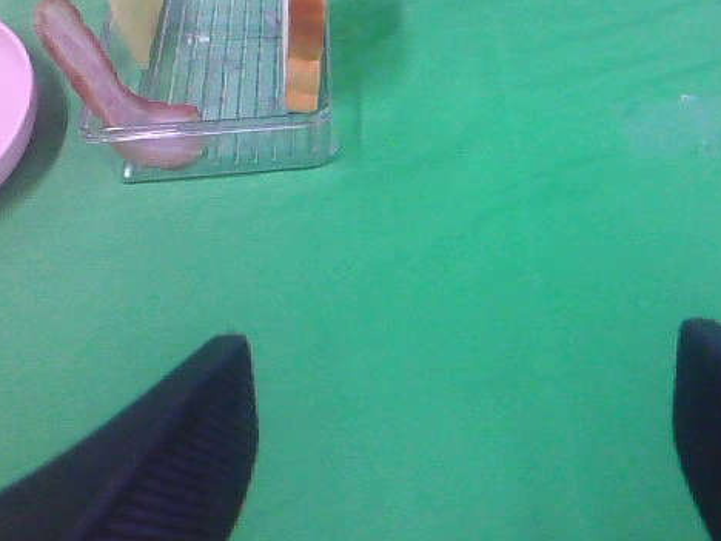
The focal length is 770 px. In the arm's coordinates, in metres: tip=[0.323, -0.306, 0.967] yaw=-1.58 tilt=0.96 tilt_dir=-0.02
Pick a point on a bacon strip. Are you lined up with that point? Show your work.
Bacon strip: pixel (71, 42)
Spot straight below the gripper: below the picture
Offset right in the picture ≈ -0.191 m
Offset up in the picture ≈ 0.246 m
Picture right, in the arm's axes = (cos(yaw), sin(yaw)) = (cos(-1.58), sin(-1.58)) = (-0.009, -1.000)
Picture up, in the arm's axes = (-sin(yaw), cos(yaw)) = (1.000, -0.009)
Move = offset right * picture right + offset up * picture up = -0.191 * (-0.009, -1.000) + 0.246 * (1.000, -0.009) = (0.248, 0.189) m
Goal = tip + move = (0.323, -0.306) + (0.248, 0.189) = (0.571, -0.117) m
Distance to move = sqrt(0.248^2 + 0.189^2) = 0.312 m
Lined up (within 0.02 m)? 0.312 >= 0.02, so no
